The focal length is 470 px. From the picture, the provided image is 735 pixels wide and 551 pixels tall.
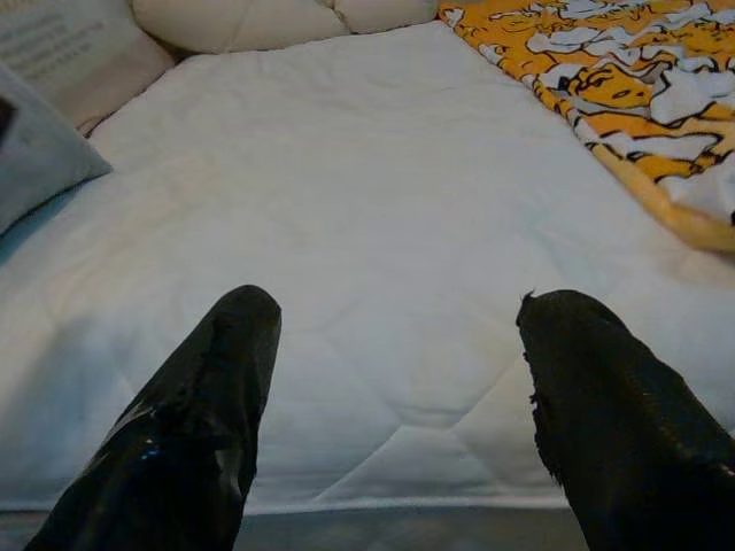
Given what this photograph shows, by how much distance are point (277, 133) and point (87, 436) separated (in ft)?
1.558

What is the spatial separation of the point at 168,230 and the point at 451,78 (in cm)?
54.3

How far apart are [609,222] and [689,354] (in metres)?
0.139

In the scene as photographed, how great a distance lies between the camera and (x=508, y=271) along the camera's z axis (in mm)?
389

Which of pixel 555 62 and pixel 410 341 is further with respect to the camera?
pixel 555 62

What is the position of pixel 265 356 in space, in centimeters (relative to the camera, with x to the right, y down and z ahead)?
(-2.0, 1.7, 9.2)

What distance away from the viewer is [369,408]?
13.13 inches

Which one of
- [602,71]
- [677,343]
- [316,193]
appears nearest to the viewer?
[677,343]

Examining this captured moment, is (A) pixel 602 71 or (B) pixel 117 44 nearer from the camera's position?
(A) pixel 602 71

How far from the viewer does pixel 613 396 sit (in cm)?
6.8

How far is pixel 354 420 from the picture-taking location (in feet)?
1.091

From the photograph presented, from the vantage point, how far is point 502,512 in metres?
0.346

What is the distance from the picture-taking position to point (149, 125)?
2.537 feet

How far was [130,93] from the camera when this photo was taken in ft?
3.135

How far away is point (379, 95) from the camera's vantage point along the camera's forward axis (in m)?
0.766

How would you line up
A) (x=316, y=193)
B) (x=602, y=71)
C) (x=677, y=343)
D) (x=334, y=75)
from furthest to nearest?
(x=334, y=75) > (x=602, y=71) > (x=316, y=193) > (x=677, y=343)

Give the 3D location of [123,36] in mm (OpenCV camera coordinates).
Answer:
(-523, -502, 1002)

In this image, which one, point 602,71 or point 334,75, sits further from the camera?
point 334,75

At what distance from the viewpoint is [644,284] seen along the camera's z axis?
360 millimetres

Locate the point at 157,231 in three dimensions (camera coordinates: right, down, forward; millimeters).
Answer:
(-220, -40, 490)

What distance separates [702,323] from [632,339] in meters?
0.325

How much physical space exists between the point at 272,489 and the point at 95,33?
0.977 metres

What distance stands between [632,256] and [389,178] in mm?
263
